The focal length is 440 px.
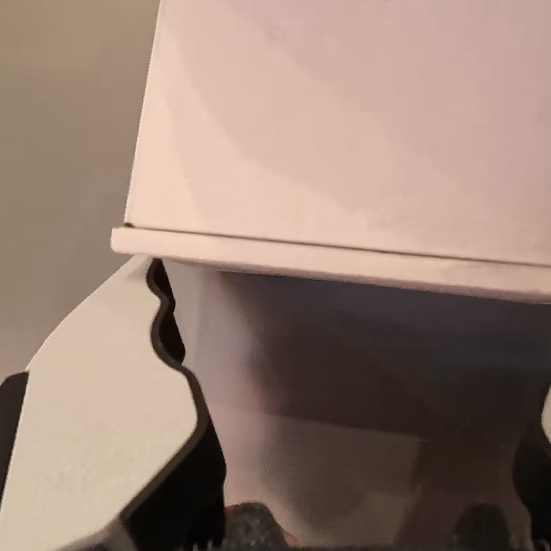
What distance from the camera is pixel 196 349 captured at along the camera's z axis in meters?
0.159

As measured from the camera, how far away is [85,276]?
0.173 m

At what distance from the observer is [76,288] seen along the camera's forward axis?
174 mm

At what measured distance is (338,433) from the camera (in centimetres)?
14.2

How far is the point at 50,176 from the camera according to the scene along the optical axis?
18.1 cm

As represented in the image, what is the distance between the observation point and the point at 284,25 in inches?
4.00

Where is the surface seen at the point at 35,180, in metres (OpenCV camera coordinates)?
(-0.082, -0.034, 0.183)

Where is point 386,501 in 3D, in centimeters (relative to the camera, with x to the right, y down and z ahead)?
(3.6, 7.1, 13.5)

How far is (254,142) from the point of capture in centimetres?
10.1

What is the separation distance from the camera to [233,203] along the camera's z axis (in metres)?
0.101

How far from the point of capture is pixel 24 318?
0.178 meters
